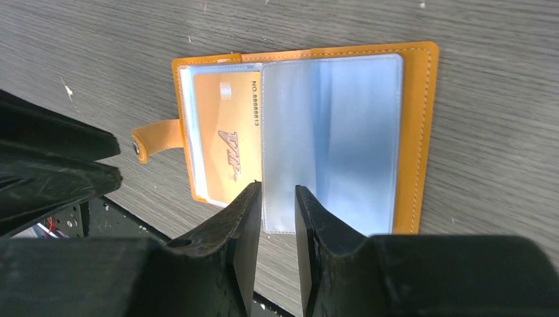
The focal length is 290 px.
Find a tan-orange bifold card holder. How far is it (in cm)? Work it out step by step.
Position in the image: (224, 131)
Endpoints: (133, 137), (429, 137)
Size in the image = 429 - 133 = 296 px
Physical size ~ 17.4 cm
Depth = focal length * physical size / size in the image = 290 * 17.4 / 296 = 17.0 cm
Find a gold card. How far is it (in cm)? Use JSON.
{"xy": [226, 90], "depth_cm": 16.7}
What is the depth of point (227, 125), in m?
0.174
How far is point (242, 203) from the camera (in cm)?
11.4
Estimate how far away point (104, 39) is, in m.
0.223
